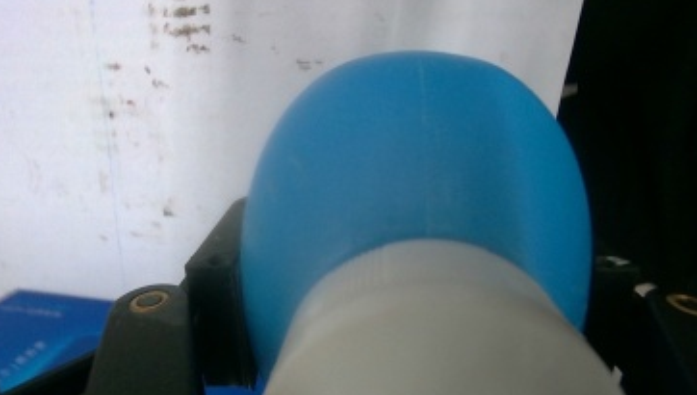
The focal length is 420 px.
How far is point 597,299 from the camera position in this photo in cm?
9.1

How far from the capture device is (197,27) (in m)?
0.265

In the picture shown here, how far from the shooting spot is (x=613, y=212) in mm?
382

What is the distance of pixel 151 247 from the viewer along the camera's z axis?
312 mm

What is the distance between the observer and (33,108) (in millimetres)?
288

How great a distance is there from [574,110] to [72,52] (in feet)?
1.324

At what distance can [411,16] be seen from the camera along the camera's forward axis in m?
0.254

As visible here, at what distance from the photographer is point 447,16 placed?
0.828 ft

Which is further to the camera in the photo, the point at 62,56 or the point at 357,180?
the point at 62,56

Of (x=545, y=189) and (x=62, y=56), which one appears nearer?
(x=545, y=189)

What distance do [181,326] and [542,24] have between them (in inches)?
10.23

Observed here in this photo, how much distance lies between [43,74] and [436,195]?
1.014ft

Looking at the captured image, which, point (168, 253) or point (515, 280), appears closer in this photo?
point (515, 280)

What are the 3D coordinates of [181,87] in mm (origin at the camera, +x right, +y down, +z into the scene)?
(-109, -72, 276)

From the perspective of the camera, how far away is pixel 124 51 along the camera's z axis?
272mm

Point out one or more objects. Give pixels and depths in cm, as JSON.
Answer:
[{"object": "bottle", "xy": [414, 170], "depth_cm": 8.2}]

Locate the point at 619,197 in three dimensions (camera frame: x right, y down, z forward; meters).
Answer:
(0.247, 0.000, 0.378)

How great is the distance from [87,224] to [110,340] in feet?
0.926
